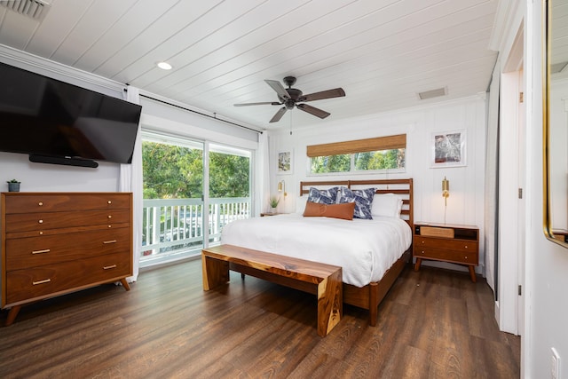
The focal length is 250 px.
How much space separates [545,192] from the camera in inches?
40.5

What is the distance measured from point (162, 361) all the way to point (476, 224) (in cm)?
391

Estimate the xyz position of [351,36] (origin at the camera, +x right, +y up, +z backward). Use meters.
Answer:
(0.57, 1.30, -2.12)

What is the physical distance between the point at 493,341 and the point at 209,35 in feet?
10.7

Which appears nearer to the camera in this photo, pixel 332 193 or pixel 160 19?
pixel 160 19

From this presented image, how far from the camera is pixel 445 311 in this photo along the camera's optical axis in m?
2.28

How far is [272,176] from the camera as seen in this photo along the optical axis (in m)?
5.54

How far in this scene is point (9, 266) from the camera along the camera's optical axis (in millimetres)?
2039

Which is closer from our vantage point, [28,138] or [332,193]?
[28,138]

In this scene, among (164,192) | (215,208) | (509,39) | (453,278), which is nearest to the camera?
(509,39)

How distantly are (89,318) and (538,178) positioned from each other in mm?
3298

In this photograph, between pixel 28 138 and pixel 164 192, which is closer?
pixel 28 138

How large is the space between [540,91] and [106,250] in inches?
141

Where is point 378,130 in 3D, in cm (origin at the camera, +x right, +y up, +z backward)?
(160, 101, -420)

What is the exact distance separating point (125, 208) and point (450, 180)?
4267 millimetres

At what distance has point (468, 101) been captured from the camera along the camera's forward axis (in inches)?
136

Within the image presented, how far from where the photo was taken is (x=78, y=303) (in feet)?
8.04

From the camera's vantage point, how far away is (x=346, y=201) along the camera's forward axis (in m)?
3.76

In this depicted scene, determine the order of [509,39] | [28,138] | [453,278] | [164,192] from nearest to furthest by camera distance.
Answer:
[509,39] → [28,138] → [453,278] → [164,192]

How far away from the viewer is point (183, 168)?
4.14 meters

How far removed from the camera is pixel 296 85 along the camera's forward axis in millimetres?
3154

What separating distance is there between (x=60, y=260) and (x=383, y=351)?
9.43 feet

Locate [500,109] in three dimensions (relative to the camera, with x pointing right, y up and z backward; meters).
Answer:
(1.81, 0.67, -2.07)
